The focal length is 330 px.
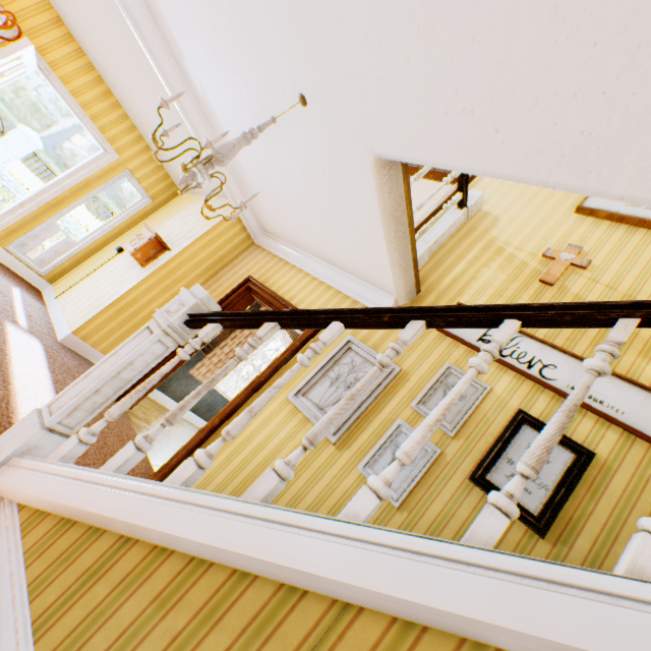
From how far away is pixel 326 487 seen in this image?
2863mm

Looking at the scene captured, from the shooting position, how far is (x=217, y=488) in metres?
3.15

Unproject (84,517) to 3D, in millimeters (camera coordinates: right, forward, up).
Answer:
(-1106, 1496, -881)

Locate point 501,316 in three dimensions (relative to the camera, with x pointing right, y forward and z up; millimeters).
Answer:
(799, 1474, 39)

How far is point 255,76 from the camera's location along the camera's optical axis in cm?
282

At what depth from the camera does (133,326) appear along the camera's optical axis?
4805mm

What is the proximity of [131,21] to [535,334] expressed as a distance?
5.14 meters

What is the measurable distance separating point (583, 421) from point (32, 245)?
23.9 ft

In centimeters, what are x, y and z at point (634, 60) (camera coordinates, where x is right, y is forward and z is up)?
(114, 120, 98)

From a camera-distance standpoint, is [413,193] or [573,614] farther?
[413,193]

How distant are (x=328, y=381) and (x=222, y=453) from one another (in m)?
1.31

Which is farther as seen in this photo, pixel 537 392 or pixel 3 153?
pixel 3 153

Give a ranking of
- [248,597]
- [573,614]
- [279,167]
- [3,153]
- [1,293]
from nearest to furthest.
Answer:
[573,614] → [248,597] → [279,167] → [1,293] → [3,153]

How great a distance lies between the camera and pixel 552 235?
3797 millimetres

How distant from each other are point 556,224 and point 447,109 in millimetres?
2922

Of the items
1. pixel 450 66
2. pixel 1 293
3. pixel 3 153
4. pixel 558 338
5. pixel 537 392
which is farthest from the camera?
pixel 3 153

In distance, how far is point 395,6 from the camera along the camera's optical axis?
165 cm

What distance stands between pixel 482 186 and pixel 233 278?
12.9 ft

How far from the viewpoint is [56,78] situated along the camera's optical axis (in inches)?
169

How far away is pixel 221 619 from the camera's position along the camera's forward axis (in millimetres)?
1133

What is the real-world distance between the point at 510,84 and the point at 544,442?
5.23 ft

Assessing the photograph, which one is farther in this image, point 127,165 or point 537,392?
point 127,165

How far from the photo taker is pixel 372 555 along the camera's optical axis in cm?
107
